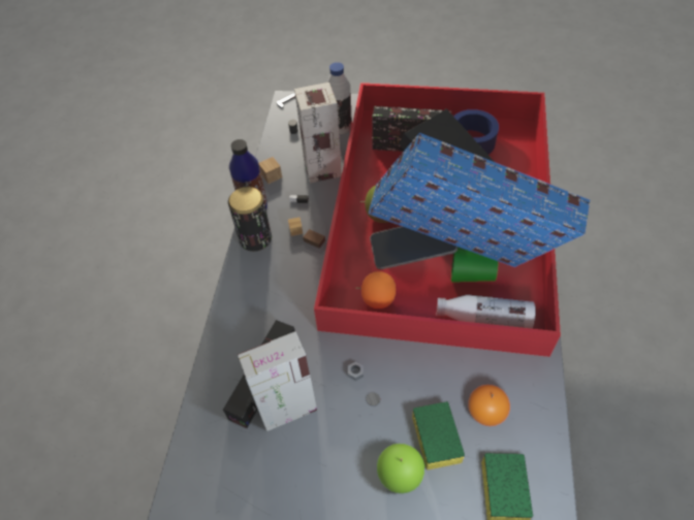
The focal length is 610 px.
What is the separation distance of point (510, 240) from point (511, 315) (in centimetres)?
13.0

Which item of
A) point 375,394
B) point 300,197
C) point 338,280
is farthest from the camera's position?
point 300,197

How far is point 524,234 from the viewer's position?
37.95 inches

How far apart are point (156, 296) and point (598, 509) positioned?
1.367m

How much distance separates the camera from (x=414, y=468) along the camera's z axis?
0.878 meters

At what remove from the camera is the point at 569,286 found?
1.871m

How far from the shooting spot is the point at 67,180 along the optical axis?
2230 millimetres

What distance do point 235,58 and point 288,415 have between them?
2.036 meters

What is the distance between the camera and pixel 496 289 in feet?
3.675

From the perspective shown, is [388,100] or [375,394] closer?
[375,394]

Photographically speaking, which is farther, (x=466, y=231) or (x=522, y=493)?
(x=466, y=231)

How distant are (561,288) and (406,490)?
3.815 feet

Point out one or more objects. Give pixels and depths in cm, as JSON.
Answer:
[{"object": "box", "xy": [477, 203], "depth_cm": 90.9}, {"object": "block", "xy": [314, 238], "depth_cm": 119.2}, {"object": "sponge", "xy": [506, 487], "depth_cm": 87.8}]

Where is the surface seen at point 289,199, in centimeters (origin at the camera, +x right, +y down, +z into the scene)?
(-11.9, -12.5, 126.2)

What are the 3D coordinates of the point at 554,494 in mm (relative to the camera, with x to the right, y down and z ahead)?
(305, 346, 908)

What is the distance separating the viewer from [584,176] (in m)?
2.132

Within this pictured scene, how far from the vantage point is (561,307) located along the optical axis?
1.827 metres

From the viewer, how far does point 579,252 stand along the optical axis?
6.378 feet
